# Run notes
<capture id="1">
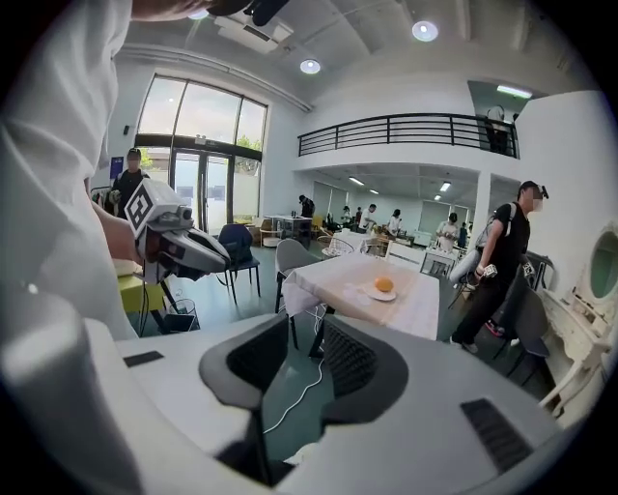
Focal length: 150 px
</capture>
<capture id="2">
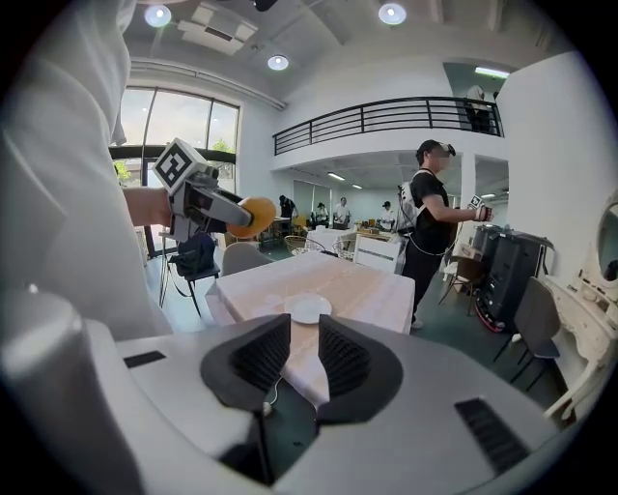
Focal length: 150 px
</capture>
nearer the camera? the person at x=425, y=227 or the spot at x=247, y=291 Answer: the spot at x=247, y=291
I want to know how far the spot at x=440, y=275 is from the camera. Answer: ~7.1 feet
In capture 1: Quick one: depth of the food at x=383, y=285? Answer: ~2.0 feet
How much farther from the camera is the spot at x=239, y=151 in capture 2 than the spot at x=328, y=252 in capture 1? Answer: 5.4 feet
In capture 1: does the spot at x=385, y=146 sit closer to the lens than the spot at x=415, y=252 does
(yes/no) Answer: no
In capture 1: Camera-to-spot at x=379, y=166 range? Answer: ~12.3 feet
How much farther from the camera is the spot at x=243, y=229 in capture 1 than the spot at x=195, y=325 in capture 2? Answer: 1.9 feet
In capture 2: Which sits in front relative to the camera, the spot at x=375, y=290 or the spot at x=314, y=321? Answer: the spot at x=314, y=321
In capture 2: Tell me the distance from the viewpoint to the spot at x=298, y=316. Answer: ~1.4 feet
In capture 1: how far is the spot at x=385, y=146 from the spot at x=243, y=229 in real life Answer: ~12.2 feet
